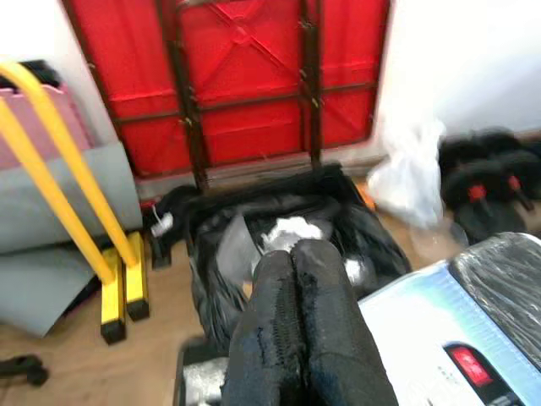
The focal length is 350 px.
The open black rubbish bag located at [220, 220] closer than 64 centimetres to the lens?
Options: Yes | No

No

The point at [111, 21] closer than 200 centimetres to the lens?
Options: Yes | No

Yes

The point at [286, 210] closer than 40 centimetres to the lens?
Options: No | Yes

No

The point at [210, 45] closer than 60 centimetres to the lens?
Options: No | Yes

No

